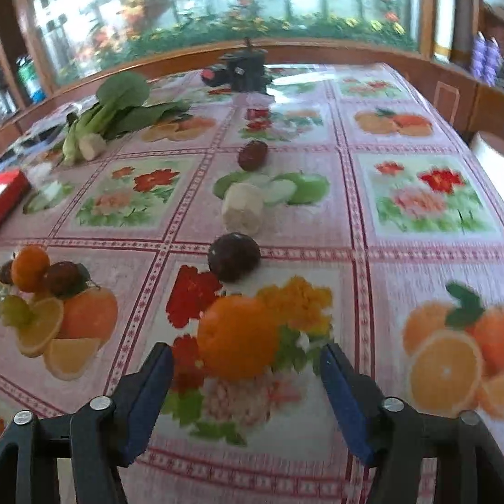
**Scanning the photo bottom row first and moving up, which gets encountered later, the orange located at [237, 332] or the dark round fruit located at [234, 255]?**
the dark round fruit

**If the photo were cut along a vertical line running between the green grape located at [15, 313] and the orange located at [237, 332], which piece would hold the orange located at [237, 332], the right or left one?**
right

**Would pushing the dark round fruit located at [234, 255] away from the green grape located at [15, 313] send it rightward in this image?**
yes

